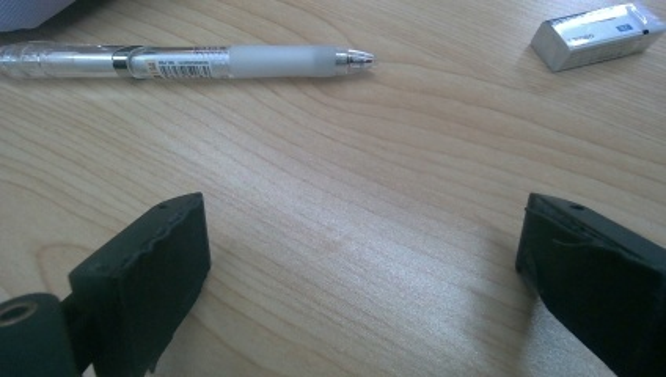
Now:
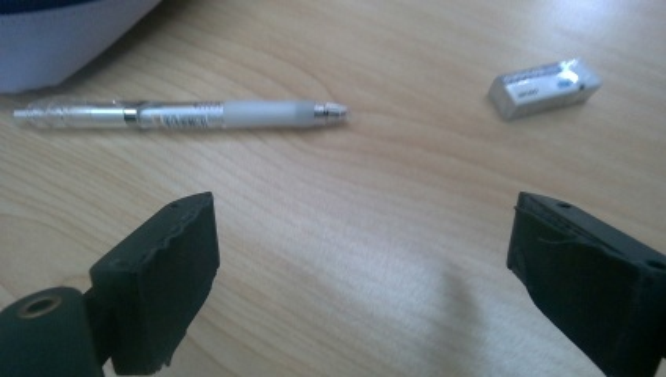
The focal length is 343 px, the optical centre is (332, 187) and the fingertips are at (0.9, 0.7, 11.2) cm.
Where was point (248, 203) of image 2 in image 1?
[260, 160]
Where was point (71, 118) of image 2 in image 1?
[50, 65]
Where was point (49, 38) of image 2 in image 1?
out of view
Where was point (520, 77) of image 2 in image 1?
[573, 20]
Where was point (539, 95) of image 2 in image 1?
[595, 40]
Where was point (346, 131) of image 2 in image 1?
[371, 82]
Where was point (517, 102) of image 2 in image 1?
[570, 49]
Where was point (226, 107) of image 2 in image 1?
[233, 53]
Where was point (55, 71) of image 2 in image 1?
[31, 15]
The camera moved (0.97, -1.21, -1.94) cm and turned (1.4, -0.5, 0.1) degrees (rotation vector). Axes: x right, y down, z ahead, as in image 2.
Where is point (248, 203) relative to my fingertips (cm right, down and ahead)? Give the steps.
Match in image 1: (260, 160)
Lens distortion: small
Corrected for the turn = (260, 160) rotated by (-1.4, 0.5, -0.1) degrees = (263, 169)
Disparity in y = 169 - 203 = -34 px
Pixels from centre = 169 - 187 = -18 px
Depth = (focal length × move down - pixels from centre × move ahead) / disparity = (343 × (-1.21) - (-18) × (-1.94)) / (-34) = (-415.03 - 34.92) / (-34) = -449.95 / (-34) = 13.2 cm
Right of the camera = (x - centre x) × depth / focal length = (248 - 332) × 13.2 / 343 = -3.2 cm
Down from the camera = (y - centre y) × depth / focal length = (203 - 187) × 13.2 / 343 = 0.6 cm
Offset = (right, down, depth) - fingertips = (-3.2, 0.6, 13.2) - (0.9, 0.7, 11.2) = (-4.1, -0.1, 2.0) cm
Between the fingers? no
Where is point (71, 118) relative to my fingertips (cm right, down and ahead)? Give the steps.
Match in image 1: (50, 65)
Lens distortion: small
Corrected for the turn = (50, 65) rotated by (-1.4, 0.5, -0.1) degrees = (57, 76)
Disparity in y = 76 - 118 = -42 px
Pixels from centre = 76 - 187 = -111 px
Depth = (focal length × move down - pixels from centre × move ahead) / disparity = (343 × (-1.21) - (-111) × (-1.94)) / (-42) = (-415.03 - 215.34) / (-42) = -630.37 / (-42) = 15.0 cm
Right of the camera ≈ -11.6 cm
Down from the camera ≈ -3.1 cm
Offset = (right, down, depth) - fingertips = (-11.6, -3.1, 15.0) - (0.9, 0.7, 11.2) = (-12.5, -3.8, 3.8) cm
Between the fingers? no
